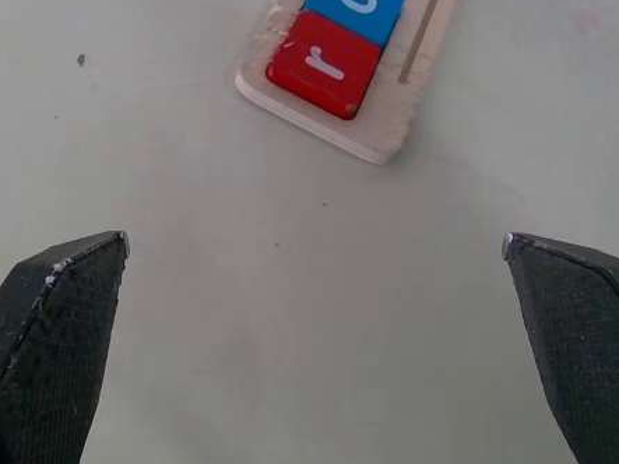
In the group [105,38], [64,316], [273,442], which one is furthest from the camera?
[105,38]

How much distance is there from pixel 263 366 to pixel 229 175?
2.25 inches

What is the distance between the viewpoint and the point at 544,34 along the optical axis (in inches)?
9.10

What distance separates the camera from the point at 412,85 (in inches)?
7.73

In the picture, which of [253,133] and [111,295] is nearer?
[111,295]

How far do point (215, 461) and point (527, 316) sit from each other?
8.0cm

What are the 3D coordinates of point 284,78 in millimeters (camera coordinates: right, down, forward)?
(-8, -50, 178)

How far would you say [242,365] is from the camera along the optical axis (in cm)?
14.5

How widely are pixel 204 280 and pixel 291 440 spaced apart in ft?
0.16

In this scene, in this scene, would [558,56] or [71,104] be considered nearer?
[71,104]

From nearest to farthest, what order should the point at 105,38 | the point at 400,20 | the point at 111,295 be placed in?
the point at 111,295, the point at 105,38, the point at 400,20

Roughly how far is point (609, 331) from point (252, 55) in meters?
0.14

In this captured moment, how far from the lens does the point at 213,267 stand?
15.2cm

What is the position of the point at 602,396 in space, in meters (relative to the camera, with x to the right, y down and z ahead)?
(0.039, 0.022, 0.077)

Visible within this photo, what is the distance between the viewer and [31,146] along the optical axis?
0.15m

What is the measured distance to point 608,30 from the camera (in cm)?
24.6

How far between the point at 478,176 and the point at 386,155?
36 mm

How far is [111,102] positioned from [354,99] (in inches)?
3.04

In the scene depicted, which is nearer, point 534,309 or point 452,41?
point 534,309

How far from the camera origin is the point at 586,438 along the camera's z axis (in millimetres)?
81

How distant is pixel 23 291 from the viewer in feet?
0.22

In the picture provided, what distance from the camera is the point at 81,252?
0.08 m

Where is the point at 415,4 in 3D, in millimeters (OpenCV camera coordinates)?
(41, -88, 212)
